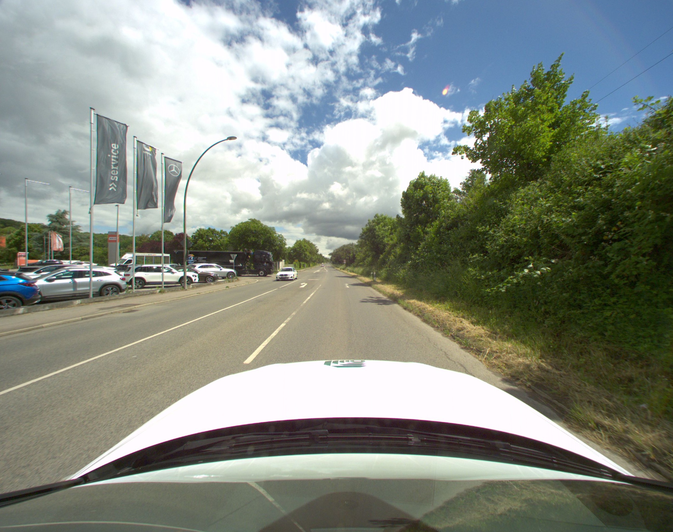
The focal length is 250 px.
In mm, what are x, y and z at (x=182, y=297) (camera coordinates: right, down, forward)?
(-8303, 1715, 13194)

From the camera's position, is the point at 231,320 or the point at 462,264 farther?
the point at 462,264

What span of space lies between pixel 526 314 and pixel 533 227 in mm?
2747

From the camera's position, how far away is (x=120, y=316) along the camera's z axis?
8309 mm

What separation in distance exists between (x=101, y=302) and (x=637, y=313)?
53.3 ft

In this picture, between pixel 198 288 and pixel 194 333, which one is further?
pixel 198 288

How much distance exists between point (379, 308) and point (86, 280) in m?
14.5

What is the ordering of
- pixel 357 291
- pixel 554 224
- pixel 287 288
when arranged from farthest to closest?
pixel 287 288 → pixel 357 291 → pixel 554 224

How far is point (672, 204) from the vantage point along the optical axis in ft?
11.7

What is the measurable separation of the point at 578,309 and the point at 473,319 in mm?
1963

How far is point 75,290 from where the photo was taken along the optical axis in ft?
39.9

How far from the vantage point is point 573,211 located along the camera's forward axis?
5.70 meters

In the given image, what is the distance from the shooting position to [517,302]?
6263mm

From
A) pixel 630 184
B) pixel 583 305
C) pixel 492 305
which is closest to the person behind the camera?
pixel 630 184

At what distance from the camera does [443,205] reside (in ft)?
63.3

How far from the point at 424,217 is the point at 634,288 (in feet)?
53.0

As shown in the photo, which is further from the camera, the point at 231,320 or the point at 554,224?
the point at 231,320

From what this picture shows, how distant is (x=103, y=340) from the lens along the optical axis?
18.0 feet

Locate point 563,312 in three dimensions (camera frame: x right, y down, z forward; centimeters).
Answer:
(419, 89, 476)

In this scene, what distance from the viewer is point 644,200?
12.9 feet

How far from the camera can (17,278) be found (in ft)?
31.1

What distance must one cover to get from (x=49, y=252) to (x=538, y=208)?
79.3 m

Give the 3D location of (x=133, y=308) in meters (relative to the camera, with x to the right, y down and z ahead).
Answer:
(-8.11, 1.72, 9.84)
